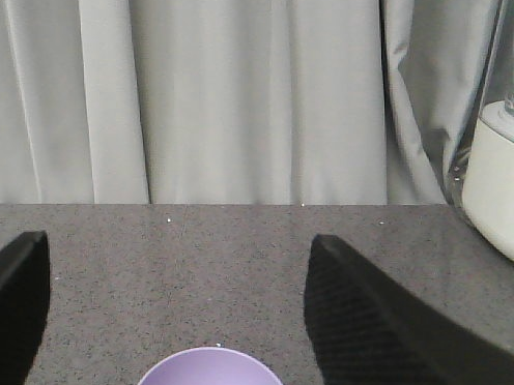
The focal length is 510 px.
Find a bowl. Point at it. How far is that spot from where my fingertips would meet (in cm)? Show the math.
Where the fingertips would meet: pixel (183, 269), depth ≈ 12.0 cm
Bowl: pixel (206, 376), depth ≈ 48.4 cm
Ahead = object depth - fingertip depth = 48.4 - 12.0 = 36.4 cm
Right of the fingertips ≈ 2.2 cm
Down from the fingertips ≈ 19.1 cm
Total distance = sqrt(ahead^2 + right^2 + down^2) = sqrt(36.4^2 + 2.2^2 + 19.1^2) = 41.2 cm
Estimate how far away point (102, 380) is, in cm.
52.2
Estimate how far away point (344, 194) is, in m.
0.816
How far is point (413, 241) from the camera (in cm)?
71.2
